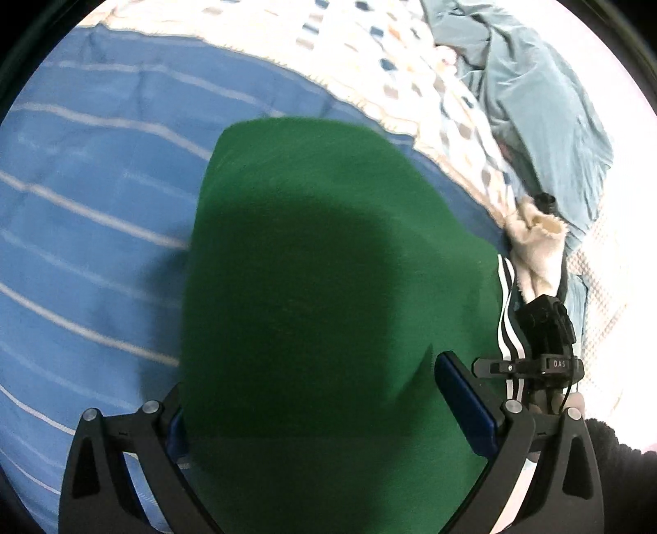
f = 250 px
viewer distance to the spot at pixel 465,169 (meters): 0.332
more distant of the spot at pixel 192,190 / the spot at pixel 449,377: spot at pixel 192,190
Distance (the spot at pixel 260,192, the spot at pixel 410,127) (meters): 0.269
closest to lens, the spot at pixel 410,127 or the spot at pixel 147,207: spot at pixel 147,207
distance from camera to the spot at pixel 260,192 (meters): 0.092
camera depth of the spot at pixel 158,396 (meters): 0.098
